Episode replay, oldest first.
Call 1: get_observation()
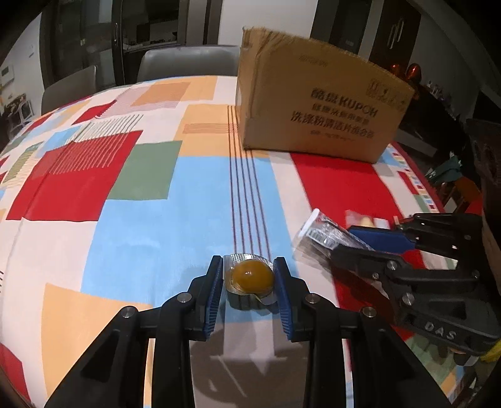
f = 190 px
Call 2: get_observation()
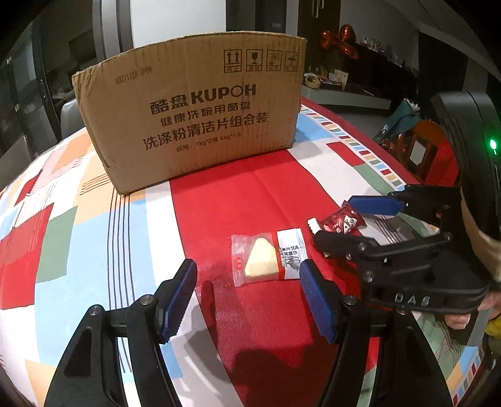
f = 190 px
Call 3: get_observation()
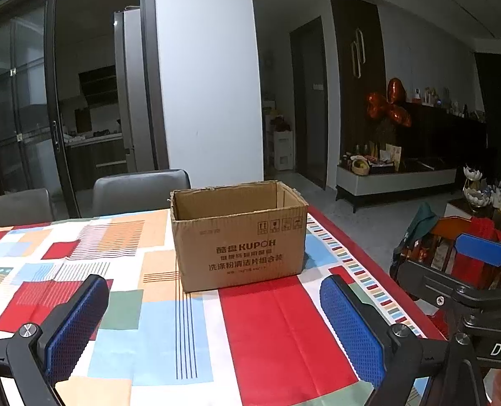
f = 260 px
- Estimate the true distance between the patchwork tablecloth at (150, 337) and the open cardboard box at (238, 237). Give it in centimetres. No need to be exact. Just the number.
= 22
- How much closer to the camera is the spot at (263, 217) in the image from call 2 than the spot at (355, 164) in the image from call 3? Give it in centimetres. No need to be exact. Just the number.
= 219
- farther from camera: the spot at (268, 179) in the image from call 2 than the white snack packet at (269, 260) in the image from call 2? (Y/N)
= Y
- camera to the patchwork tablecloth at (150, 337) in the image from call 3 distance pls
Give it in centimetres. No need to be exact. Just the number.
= 34
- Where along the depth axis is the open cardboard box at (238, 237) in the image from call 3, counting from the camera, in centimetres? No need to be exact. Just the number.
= 43
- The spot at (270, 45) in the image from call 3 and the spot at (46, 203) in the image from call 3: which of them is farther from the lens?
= spot at (270, 45) in the image from call 3
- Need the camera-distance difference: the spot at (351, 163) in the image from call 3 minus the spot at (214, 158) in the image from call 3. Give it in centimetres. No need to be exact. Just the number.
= 83
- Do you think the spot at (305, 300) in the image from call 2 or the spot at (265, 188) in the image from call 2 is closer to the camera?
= spot at (305, 300) in the image from call 2
